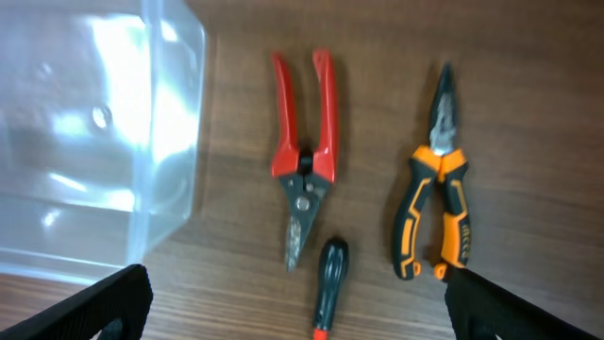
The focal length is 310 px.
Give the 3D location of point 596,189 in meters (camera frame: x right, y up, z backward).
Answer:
(0.228, -0.016, -0.233)

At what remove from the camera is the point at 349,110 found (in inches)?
9.49

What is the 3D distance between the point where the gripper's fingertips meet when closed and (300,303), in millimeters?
184

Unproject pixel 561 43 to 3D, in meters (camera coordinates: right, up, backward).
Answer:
(0.194, 0.092, -0.224)

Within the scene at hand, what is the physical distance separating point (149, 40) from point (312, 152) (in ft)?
0.528

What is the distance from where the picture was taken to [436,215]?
0.244 m

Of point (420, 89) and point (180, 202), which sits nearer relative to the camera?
point (420, 89)

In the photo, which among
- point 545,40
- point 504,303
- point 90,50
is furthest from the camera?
point 90,50

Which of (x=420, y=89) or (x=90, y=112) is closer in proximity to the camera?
(x=420, y=89)

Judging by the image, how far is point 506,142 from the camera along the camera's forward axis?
0.769ft

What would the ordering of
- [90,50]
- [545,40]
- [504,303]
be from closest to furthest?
[504,303] → [545,40] → [90,50]

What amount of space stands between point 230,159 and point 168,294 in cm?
13.4

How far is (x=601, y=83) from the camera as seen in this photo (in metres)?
0.225

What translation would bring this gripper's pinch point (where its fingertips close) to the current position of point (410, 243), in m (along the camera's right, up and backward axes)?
(0.083, -0.020, -0.133)

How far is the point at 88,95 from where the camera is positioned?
25.6cm

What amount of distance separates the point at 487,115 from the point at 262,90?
175 mm

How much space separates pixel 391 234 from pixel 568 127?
0.513 ft

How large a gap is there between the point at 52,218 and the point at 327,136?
0.253 meters

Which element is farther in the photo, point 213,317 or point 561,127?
point 213,317

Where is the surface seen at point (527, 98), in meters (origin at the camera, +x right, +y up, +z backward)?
(0.173, 0.053, -0.230)

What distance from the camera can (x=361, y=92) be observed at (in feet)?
0.784

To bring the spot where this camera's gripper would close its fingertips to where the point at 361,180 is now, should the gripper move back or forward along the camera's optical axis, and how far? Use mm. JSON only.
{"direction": "forward", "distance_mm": 151}

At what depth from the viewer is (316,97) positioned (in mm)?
242

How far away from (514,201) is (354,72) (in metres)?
0.162

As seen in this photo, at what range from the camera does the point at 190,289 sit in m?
0.267

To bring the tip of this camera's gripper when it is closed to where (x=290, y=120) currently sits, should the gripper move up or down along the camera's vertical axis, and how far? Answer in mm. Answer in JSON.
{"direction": "up", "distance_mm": 71}

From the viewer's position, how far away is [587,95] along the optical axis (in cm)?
22.7
